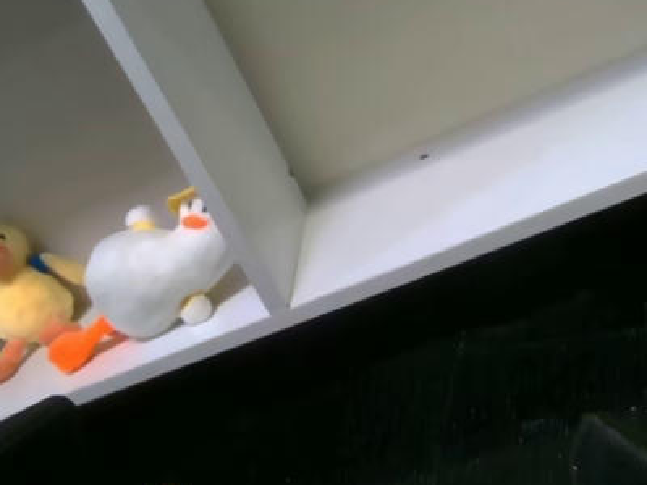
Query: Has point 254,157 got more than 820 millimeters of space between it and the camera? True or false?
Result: false
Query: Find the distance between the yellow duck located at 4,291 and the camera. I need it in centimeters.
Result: ~44.6 centimeters
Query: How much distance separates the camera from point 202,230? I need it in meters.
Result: ~0.347 meters
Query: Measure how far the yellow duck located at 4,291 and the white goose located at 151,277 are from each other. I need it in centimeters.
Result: ~18.4 centimeters
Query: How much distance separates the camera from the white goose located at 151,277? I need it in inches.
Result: ~13.7 inches
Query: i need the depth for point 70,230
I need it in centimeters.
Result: ~48.1 centimeters
